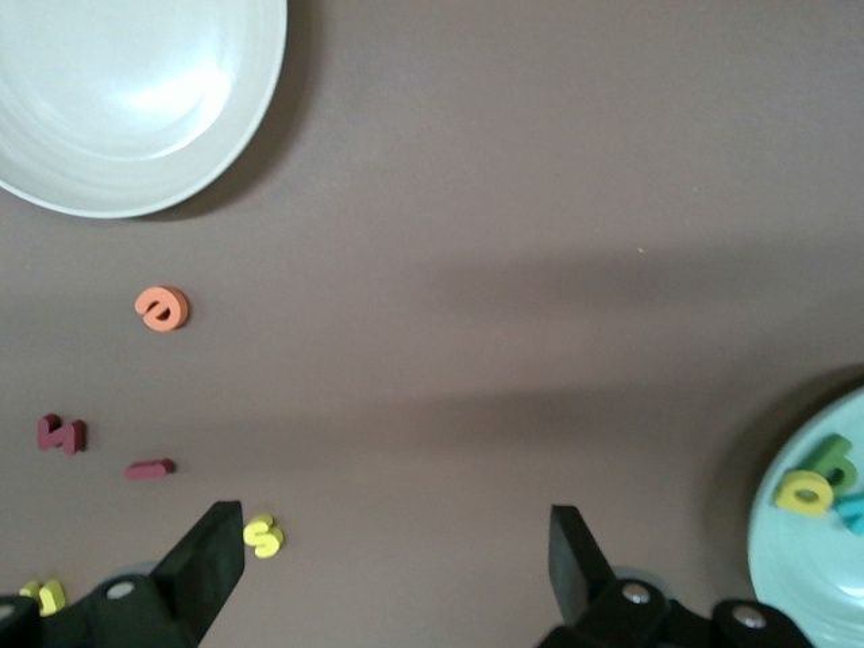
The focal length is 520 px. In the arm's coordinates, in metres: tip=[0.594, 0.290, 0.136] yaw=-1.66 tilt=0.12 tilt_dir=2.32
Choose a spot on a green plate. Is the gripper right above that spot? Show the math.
Green plate: at (809, 574)
Where the gripper would land: (434, 379)
Error right in the image ≈ 0.222 m
Error up in the image ≈ -0.118 m
Image right, in the arm's axes = (cos(yaw), sin(yaw)) = (cos(-1.66), sin(-1.66)) = (-0.089, -0.996)
Image up, in the arm's axes = (-sin(yaw), cos(yaw)) = (0.996, -0.089)
Move = error right × image right + error up × image up = 0.222 × (-0.089, -0.996) + (-0.118) × (0.996, -0.089) = (-0.137, -0.211) m
Target = tip + move = (0.594, 0.290) + (-0.137, -0.211) = (0.457, 0.079) m
Distance to move = √((-0.137)² + (-0.211)²) = 0.252 m
Lined up (within 0.02 m)? 0.252 ≥ 0.02, so no
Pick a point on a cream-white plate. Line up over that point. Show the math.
Cream-white plate: at (81, 162)
Where the gripper would land: (434, 379)
Error right in the image ≈ -0.185 m
Error up in the image ≈ 0.122 m
Image right, in the arm's axes = (cos(yaw), sin(yaw)) = (cos(-1.66), sin(-1.66)) = (-0.089, -0.996)
Image up, in the arm's axes = (-sin(yaw), cos(yaw)) = (0.996, -0.089)
Move = error right × image right + error up × image up = -0.185 × (-0.089, -0.996) + 0.122 × (0.996, -0.089) = (0.138, 0.173) m
Target = tip + move = (0.594, 0.290) + (0.138, 0.173) = (0.732, 0.463) m
Distance to move = √(0.138² + 0.173²) = 0.221 m
Lined up already (within 0.02 m)? 0.221 ≥ 0.02, so no
